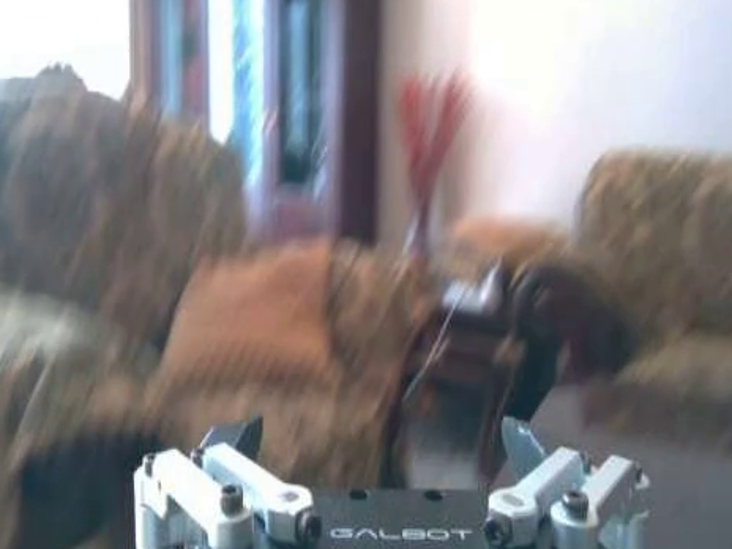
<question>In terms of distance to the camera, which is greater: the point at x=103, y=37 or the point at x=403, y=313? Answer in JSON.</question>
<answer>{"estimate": "point at x=103, y=37"}</answer>
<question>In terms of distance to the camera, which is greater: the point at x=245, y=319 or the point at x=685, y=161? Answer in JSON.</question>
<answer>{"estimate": "point at x=685, y=161"}</answer>
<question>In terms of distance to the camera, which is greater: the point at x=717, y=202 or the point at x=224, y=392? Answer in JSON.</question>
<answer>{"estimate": "point at x=717, y=202"}</answer>
